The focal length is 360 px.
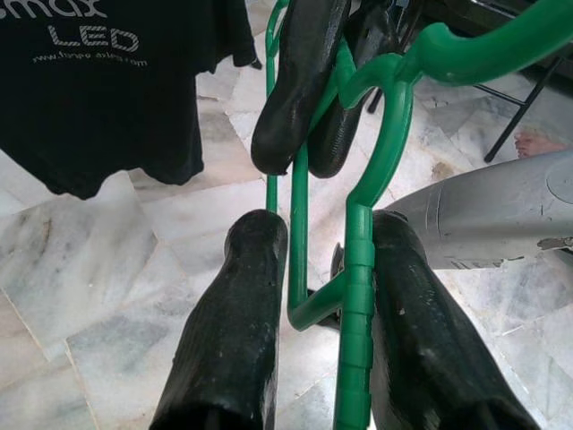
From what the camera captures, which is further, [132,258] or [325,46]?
[132,258]

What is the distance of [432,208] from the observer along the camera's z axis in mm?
307

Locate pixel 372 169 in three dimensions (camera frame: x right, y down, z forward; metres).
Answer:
(0.018, -0.011, 0.078)

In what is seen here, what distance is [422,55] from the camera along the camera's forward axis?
2.51 inches

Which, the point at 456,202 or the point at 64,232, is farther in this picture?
the point at 64,232

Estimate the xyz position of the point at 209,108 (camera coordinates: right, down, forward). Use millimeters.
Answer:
(-219, -305, 993)

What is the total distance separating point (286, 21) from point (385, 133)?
64 millimetres

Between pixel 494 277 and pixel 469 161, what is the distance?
1.198 feet

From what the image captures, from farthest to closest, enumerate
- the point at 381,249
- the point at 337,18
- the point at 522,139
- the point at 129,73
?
1. the point at 522,139
2. the point at 129,73
3. the point at 337,18
4. the point at 381,249

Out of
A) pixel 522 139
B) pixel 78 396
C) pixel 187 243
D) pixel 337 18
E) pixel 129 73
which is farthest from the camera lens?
pixel 522 139

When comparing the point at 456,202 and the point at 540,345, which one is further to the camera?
the point at 540,345

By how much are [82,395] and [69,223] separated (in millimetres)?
369

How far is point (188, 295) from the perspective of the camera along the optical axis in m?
0.796

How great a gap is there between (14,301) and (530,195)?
90.0 centimetres

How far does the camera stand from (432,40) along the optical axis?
6.2 cm

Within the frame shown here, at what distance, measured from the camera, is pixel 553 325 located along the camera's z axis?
0.941 m

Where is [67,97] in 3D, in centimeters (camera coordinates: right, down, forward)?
(-29.6, -16.3, 47.4)

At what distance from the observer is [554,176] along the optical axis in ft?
0.810

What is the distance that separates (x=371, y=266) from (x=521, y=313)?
107.5 centimetres

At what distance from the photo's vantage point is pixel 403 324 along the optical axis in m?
0.062

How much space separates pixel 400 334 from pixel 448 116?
1261mm

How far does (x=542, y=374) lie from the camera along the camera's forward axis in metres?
0.888

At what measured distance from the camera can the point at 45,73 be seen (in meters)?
0.431
